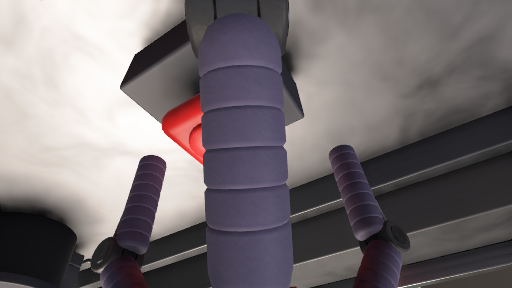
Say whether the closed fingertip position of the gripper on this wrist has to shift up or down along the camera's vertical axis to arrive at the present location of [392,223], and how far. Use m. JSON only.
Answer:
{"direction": "down", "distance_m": 0.047}

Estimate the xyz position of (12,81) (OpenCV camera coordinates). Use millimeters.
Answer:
(-171, -44, 200)

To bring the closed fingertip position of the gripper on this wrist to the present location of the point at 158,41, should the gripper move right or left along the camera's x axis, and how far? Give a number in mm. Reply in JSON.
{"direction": "left", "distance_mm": 54}

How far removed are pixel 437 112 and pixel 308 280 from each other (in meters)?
0.213

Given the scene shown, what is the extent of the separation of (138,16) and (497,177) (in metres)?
0.293

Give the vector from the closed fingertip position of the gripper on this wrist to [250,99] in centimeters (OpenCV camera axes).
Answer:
(0.4, 0.7, -9.1)

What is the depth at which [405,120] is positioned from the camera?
9.79 inches

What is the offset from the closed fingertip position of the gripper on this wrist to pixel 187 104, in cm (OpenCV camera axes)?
(-2.9, -0.6, 0.9)

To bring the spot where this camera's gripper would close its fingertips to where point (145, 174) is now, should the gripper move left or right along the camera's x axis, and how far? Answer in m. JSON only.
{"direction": "left", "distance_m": 0.048}

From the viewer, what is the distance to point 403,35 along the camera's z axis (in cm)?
19.1

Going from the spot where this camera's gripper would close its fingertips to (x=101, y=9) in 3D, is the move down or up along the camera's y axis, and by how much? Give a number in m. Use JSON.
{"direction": "up", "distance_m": 0.066}

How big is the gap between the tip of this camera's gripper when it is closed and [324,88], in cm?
10.9

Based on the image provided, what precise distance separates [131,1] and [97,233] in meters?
0.307

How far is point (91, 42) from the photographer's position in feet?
0.601

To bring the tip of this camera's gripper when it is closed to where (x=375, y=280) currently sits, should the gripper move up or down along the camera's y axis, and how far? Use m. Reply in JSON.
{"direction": "down", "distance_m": 0.060}

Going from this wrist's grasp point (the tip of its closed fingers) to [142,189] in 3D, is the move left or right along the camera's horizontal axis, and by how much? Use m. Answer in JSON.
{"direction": "left", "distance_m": 0.047}

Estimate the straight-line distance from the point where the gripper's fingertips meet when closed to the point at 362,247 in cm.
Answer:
7.8

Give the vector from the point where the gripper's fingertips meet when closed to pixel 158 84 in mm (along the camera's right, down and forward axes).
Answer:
(-49, -20, 27)

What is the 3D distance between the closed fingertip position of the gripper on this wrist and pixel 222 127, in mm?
91

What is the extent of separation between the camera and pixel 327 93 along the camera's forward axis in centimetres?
22.3
